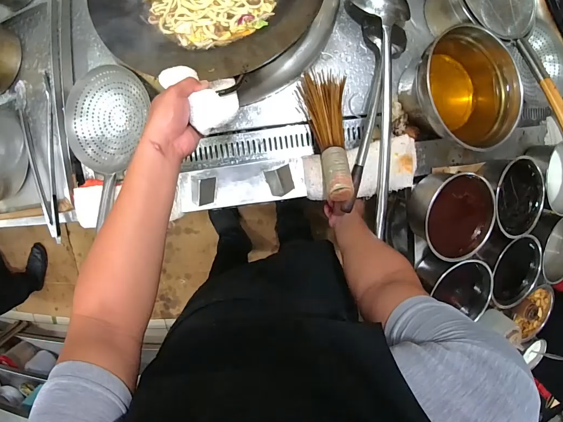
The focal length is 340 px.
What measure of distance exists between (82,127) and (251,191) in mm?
430

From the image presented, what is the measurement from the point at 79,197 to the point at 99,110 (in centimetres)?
21.1

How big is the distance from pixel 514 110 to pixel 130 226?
2.351 feet

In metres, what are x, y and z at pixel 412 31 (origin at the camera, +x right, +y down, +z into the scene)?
(0.334, -0.420, 0.688)

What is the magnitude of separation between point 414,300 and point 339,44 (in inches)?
22.59

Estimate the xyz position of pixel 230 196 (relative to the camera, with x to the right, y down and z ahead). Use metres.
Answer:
(-0.102, -0.029, 0.669)

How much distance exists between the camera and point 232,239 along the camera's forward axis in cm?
138.1

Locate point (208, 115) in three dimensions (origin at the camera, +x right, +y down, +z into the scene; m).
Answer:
(-0.103, -0.134, 0.452)

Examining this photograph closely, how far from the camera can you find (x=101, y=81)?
638 mm

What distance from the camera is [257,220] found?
150.5 cm

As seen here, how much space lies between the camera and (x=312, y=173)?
66.9 cm

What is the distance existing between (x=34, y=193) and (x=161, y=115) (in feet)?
1.573

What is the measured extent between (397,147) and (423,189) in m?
0.105

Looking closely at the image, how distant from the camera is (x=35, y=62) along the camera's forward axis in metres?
0.598

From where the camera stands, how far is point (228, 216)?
4.922 ft

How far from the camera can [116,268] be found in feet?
1.147

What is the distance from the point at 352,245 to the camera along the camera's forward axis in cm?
62.9

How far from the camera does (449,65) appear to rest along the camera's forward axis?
2.017 feet
